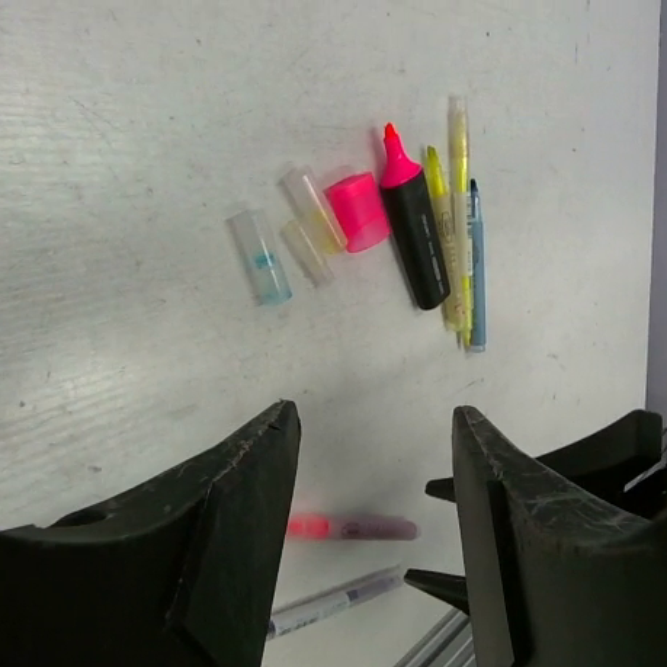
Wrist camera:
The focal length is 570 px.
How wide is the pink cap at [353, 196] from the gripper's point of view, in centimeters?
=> approx. 2.4 centimeters
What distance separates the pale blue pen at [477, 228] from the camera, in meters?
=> approx. 0.341 meters
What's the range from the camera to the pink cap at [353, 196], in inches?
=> approx. 10.2 inches
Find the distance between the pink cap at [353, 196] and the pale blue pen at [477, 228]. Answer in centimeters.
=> approx. 10.7 centimeters
